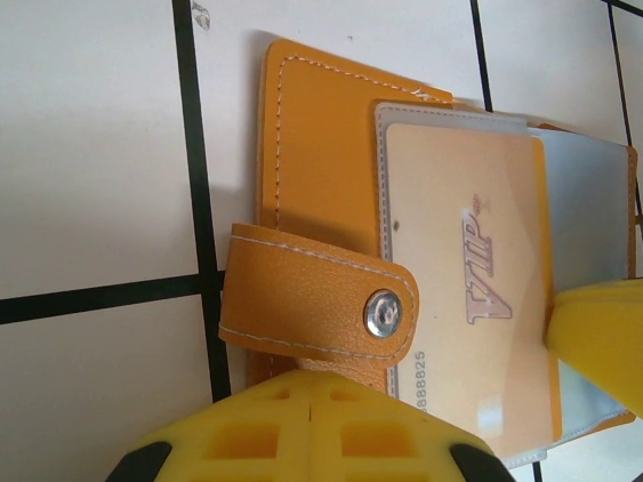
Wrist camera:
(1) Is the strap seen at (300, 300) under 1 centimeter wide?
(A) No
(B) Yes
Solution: A
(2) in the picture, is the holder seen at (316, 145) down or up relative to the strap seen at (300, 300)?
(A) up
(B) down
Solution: A
